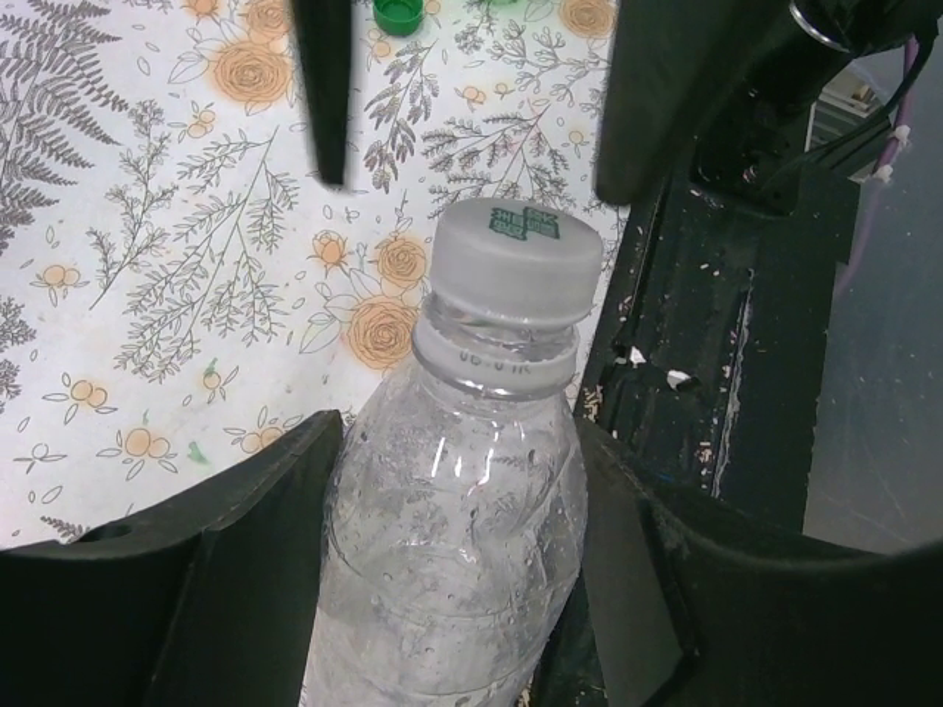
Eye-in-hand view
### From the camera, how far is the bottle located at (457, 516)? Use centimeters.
10.7

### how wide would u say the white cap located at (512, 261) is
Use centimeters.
2.8

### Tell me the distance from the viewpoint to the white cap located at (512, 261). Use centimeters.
9.1

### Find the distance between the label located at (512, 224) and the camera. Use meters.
0.098

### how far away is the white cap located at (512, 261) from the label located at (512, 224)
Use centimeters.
1.1

